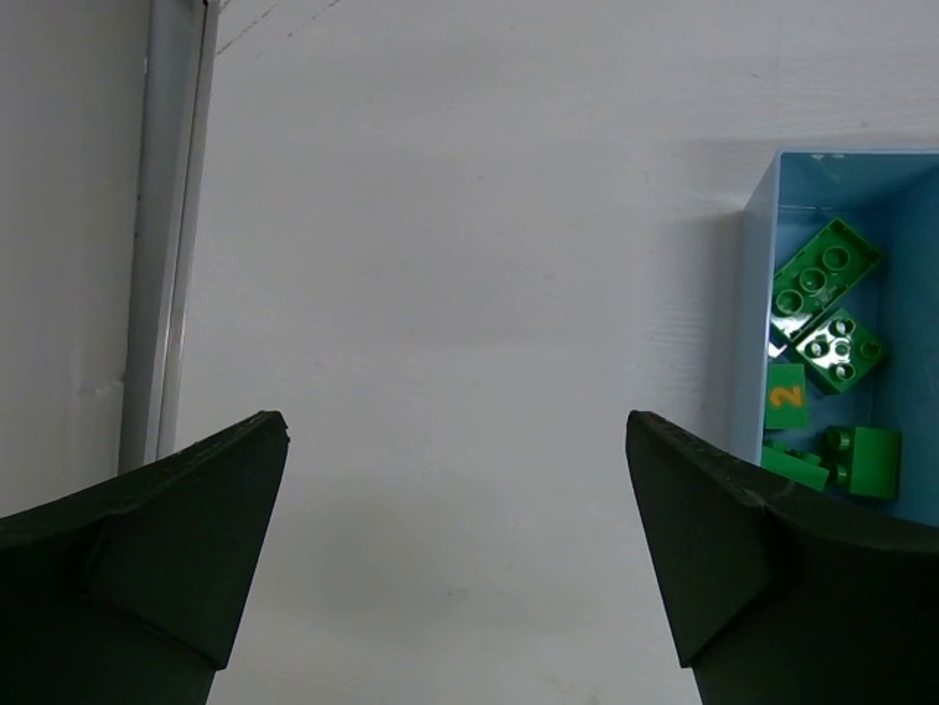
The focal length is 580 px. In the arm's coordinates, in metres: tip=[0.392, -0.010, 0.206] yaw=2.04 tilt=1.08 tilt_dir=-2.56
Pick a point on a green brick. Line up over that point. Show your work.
Green brick: pixel (787, 395)
Going straight down, the gripper lands at: (535, 444)
Error right in the image ~ 0.127 m
Error up in the image ~ 0.020 m
Image right, in the arm's axes = (cos(yaw), sin(yaw)) = (cos(2.04), sin(2.04)) = (-0.452, 0.892)
Image up, in the arm's axes = (-sin(yaw), cos(yaw)) = (-0.892, -0.452)
Move = error right * image right + error up * image up = 0.127 * (-0.452, 0.892) + 0.020 * (-0.892, -0.452) = (-0.075, 0.104) m
Target = tip + move = (0.392, -0.010) + (-0.075, 0.104) = (0.317, 0.094) m
Distance to move = sqrt((-0.075)**2 + 0.104**2) = 0.128 m
Lined up before moving (within 0.02 m)? 0.128 >= 0.02, so no
